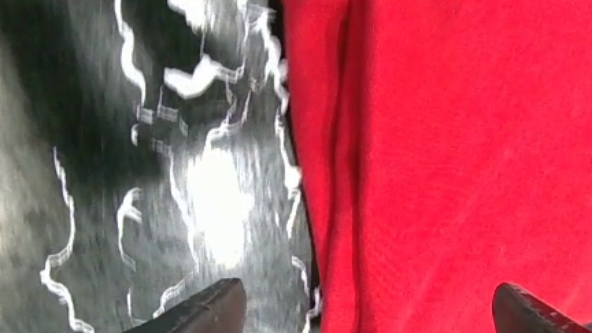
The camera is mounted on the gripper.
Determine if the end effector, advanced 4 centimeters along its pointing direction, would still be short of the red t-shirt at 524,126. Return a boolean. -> True
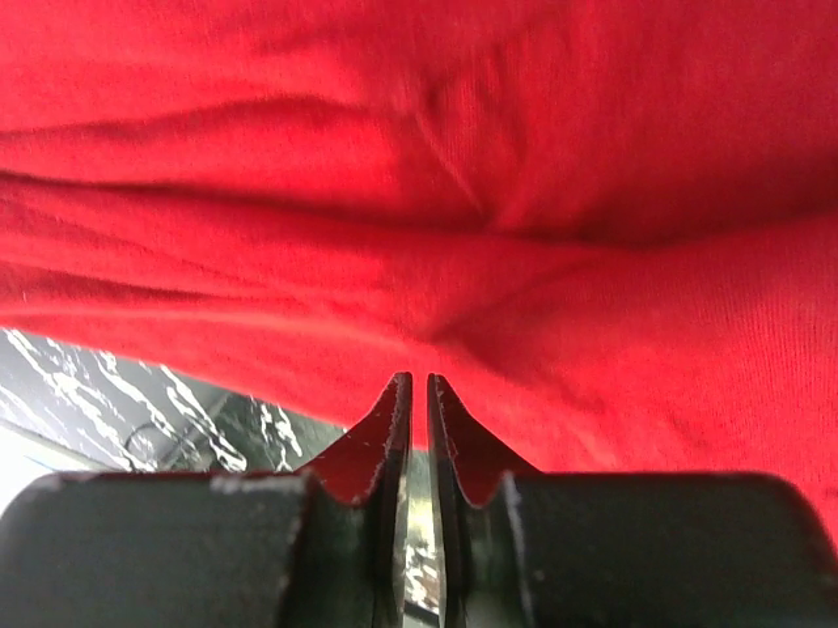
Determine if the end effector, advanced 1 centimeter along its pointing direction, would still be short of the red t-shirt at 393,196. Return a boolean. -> True
